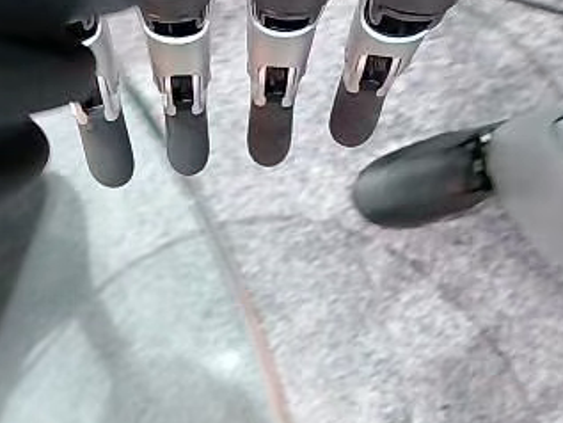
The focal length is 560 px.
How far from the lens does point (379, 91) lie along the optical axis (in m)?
0.155

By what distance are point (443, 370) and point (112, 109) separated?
19.16 inches

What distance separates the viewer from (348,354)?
1.854ft

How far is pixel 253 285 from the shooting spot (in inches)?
23.02

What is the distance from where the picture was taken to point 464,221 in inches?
21.49

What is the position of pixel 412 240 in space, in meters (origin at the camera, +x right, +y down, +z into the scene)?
(0.123, 0.030, 0.553)

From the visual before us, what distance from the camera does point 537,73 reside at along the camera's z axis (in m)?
0.539

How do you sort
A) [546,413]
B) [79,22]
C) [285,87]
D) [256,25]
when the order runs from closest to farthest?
1. [79,22]
2. [256,25]
3. [285,87]
4. [546,413]

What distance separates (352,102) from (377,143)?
1.334 feet

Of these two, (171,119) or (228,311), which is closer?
(171,119)

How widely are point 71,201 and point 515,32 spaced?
468 mm

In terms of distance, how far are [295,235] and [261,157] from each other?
0.388 m

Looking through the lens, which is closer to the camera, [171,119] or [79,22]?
[79,22]

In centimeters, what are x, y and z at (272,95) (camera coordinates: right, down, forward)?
(-0.3, -3.0, 15.4)

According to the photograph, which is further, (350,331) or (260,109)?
(350,331)

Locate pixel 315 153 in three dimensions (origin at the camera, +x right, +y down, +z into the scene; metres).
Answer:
(0.031, -0.054, 0.570)

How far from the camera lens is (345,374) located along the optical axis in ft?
1.858

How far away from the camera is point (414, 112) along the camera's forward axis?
1.822 ft

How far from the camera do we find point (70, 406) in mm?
647

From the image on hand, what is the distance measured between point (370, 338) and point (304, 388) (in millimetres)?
87

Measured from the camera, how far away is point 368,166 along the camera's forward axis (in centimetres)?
55.4

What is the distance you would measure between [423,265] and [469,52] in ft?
0.633

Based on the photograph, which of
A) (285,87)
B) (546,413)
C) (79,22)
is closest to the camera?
(79,22)
